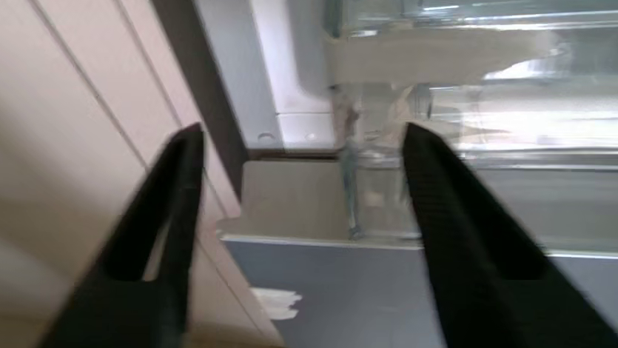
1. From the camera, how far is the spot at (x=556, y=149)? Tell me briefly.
In this image, the depth of the spot at (x=556, y=149) is roughly 317 mm.
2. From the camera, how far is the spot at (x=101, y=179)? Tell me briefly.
In this image, the depth of the spot at (x=101, y=179) is roughly 444 mm.
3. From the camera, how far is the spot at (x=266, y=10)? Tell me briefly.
In this image, the depth of the spot at (x=266, y=10) is roughly 242 mm.
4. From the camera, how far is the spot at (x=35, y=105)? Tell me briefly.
In this image, the depth of the spot at (x=35, y=105) is roughly 349 mm.
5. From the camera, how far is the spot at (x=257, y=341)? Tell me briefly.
In this image, the depth of the spot at (x=257, y=341) is roughly 946 mm.
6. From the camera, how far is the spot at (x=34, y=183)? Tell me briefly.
In this image, the depth of the spot at (x=34, y=183) is roughly 461 mm.
